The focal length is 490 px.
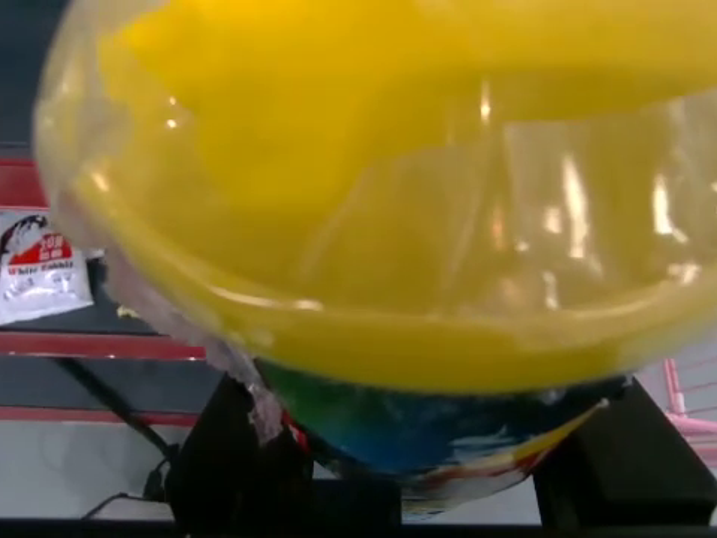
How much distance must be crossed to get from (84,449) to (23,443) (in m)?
0.141

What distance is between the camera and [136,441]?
1.147 meters

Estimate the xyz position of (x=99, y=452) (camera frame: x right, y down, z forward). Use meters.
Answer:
(-0.586, 0.413, 1.142)

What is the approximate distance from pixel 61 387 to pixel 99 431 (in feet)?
0.425

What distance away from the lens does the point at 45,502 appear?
1.118 meters

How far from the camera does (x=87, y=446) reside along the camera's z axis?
1.147m

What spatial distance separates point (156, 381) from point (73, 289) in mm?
451

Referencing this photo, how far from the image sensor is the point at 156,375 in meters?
1.129

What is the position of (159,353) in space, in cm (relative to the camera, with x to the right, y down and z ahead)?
(-29.5, 12.4, 74.2)

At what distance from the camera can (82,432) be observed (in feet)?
3.794

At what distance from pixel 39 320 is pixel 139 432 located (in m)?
0.512

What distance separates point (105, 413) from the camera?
3.650 ft

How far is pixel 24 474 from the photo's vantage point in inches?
44.54

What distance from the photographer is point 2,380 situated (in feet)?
3.710

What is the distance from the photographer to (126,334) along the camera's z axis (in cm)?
73.0

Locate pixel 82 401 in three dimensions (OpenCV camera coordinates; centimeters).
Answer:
(-60.9, 29.2, 111.6)
